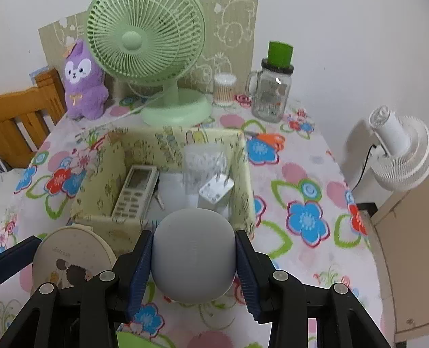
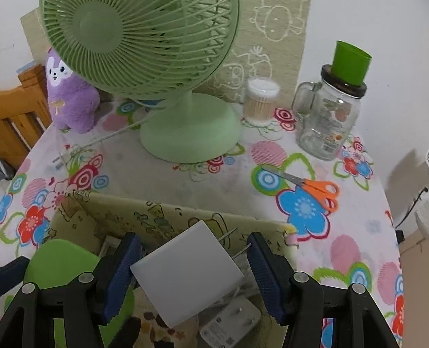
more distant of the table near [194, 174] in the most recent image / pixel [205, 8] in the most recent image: The table near [194, 174] in the most recent image
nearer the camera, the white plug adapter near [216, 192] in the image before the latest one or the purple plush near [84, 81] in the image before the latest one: The white plug adapter
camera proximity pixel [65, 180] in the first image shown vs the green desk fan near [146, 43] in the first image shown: The green desk fan near [146, 43] in the first image shown
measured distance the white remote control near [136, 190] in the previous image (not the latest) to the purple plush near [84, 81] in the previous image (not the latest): 34.1 centimetres
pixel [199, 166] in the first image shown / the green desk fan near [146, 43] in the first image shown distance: 20.8 centimetres
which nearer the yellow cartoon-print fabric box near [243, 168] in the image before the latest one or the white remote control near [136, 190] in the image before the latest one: The yellow cartoon-print fabric box
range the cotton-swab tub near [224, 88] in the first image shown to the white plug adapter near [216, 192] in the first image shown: 31.6 centimetres
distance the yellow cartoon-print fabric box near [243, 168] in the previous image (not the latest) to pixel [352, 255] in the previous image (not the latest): 23.8 centimetres
